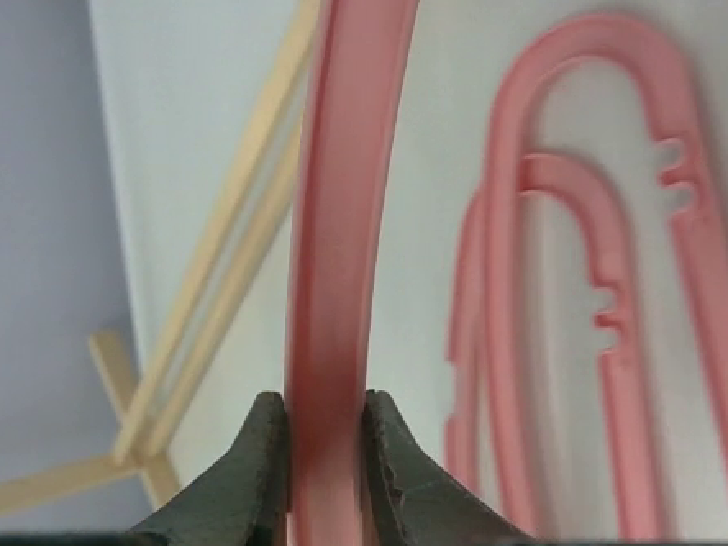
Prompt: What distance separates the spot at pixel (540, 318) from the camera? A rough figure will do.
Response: 28 centimeters

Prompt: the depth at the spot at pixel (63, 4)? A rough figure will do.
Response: 67 centimeters

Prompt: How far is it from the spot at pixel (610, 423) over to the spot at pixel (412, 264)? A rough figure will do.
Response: 12 centimeters

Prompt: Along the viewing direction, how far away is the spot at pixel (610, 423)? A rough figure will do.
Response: 26 centimeters

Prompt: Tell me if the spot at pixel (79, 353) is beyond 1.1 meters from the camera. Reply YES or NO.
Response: NO

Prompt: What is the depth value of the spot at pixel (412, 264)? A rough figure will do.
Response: 34 centimeters

